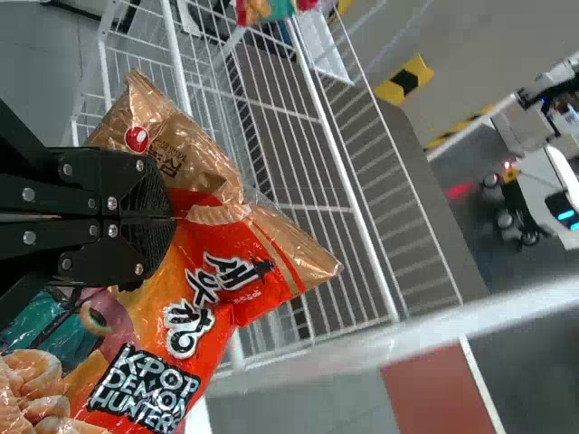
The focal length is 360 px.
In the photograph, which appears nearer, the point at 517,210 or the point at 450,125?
the point at 450,125

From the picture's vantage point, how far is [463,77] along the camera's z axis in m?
1.707

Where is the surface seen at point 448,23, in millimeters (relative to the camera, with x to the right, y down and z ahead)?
(655, -811, 1496)

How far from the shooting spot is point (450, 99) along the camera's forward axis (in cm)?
185.9

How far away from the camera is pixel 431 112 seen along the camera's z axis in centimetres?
194.2

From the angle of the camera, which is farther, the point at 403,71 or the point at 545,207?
the point at 545,207

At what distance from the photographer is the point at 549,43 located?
1.625 metres

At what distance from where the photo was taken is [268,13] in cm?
56.1

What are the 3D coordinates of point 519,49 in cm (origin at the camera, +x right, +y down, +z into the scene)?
(103.1, -75.8, 160.9)

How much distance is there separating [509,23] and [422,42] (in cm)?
33.9

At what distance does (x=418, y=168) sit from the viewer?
1180 mm

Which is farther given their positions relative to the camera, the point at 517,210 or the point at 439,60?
the point at 517,210

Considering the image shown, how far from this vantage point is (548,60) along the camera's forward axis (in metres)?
1.737

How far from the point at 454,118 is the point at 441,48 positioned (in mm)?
625

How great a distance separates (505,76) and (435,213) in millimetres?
1143

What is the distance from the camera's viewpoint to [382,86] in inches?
68.99

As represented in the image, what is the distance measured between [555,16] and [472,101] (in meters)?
0.519

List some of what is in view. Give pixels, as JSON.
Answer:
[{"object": "snack bag", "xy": [226, 270]}]
